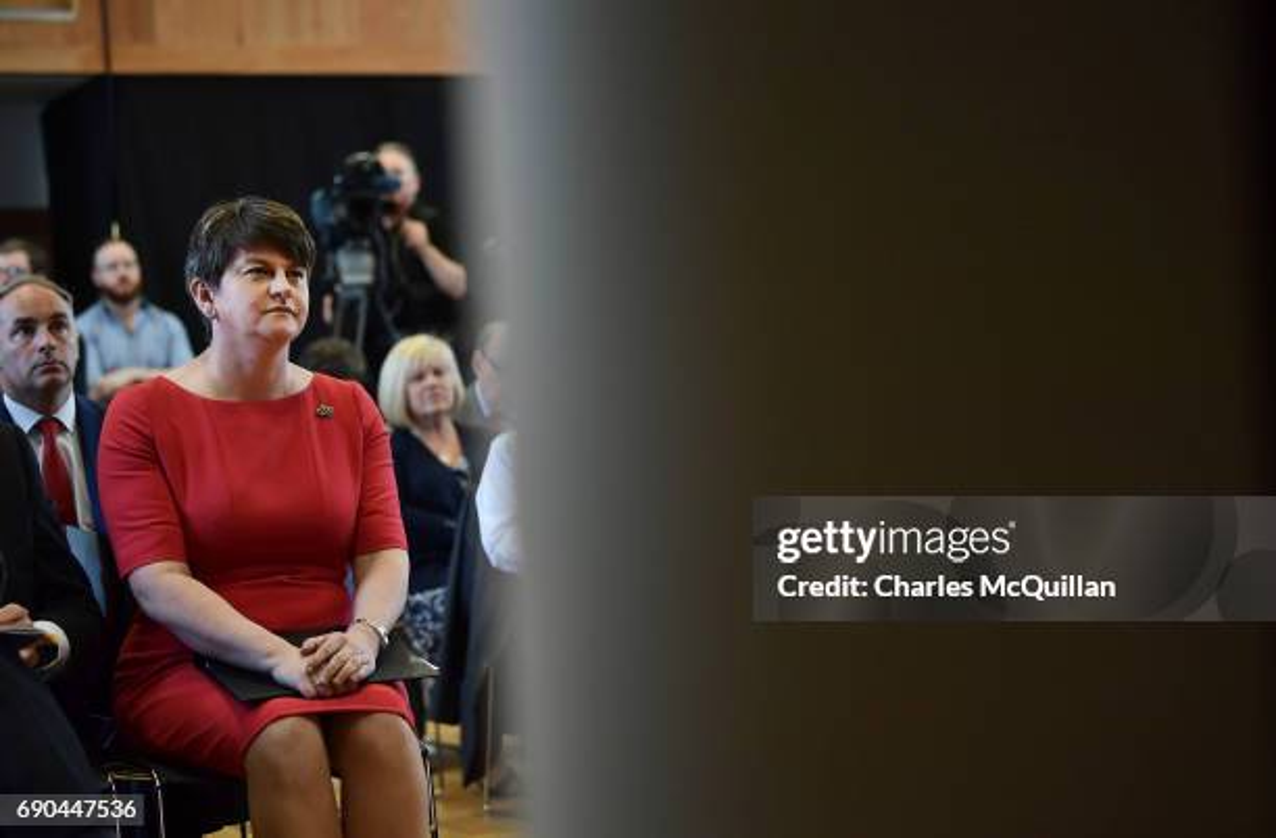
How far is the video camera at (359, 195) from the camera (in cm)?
1239.1
